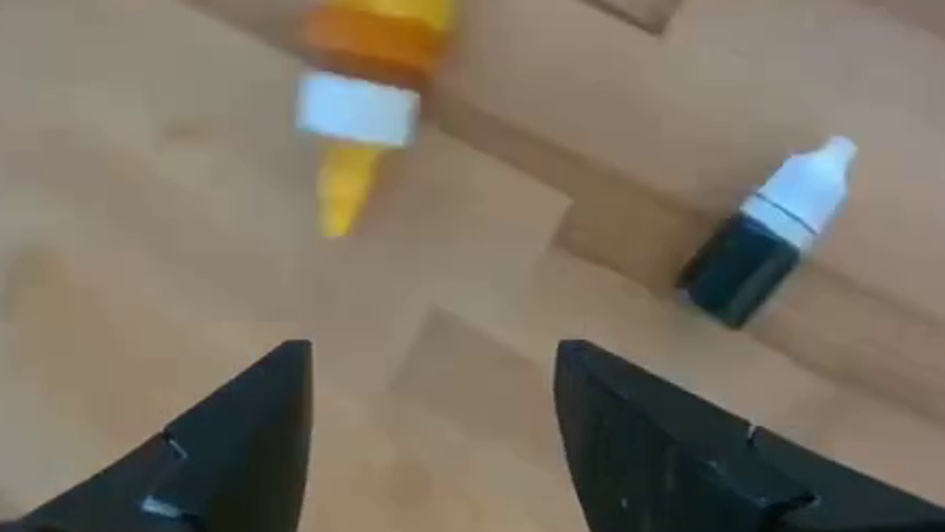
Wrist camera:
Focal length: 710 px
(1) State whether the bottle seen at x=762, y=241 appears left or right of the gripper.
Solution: right
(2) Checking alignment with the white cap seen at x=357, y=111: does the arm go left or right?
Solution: left
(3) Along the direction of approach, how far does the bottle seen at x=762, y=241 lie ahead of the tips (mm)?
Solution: 58 mm
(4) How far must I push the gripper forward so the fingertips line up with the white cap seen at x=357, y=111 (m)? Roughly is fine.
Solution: 0.08 m
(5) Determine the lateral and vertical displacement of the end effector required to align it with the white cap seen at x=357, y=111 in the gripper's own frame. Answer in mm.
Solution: left by 17 mm, then up by 30 mm
